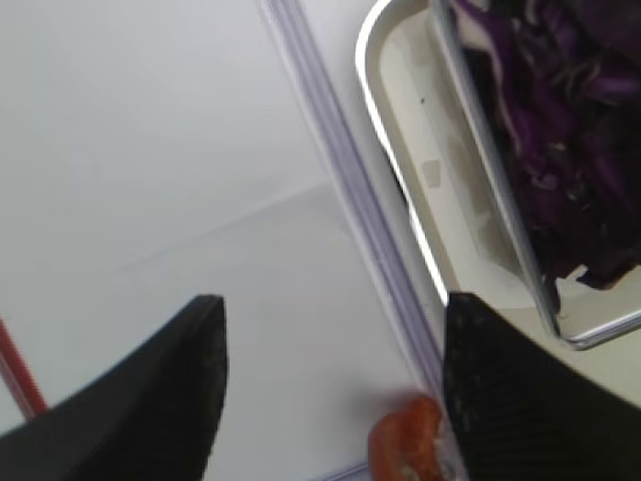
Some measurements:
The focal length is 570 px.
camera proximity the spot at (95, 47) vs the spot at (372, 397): The spot at (95, 47)
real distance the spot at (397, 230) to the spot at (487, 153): 6.0 centimeters
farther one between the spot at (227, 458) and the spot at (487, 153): The spot at (227, 458)
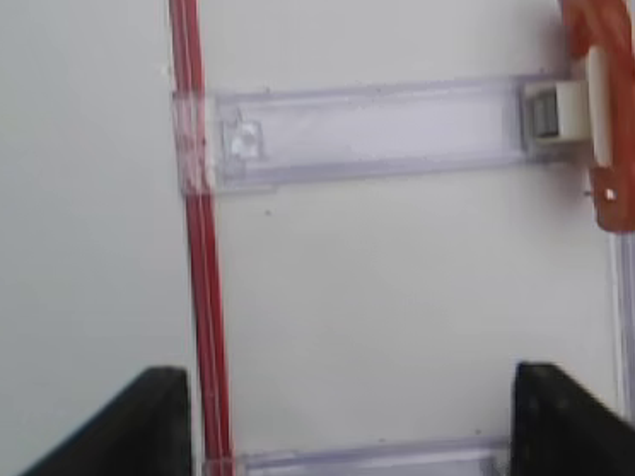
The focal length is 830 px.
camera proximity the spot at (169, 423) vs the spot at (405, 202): The spot at (169, 423)
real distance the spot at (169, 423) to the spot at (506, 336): 23.9 centimeters
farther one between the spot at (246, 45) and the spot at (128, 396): The spot at (246, 45)
